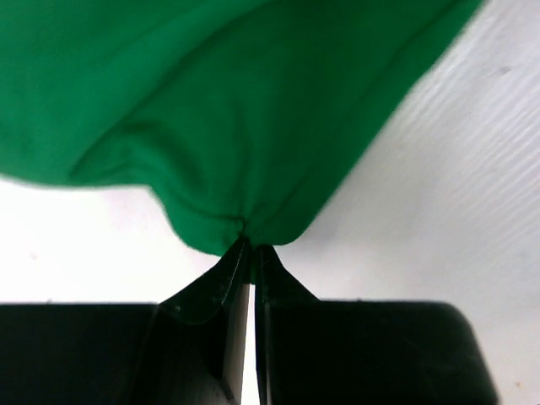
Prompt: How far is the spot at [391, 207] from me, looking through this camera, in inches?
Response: Looks like 5.3 inches.

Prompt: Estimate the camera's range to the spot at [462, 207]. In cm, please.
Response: Depth: 12.9 centimeters.

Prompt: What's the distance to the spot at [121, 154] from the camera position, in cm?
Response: It's about 14.4 centimeters away.

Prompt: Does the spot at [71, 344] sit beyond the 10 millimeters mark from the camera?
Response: yes

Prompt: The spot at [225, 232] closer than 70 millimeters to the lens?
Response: no

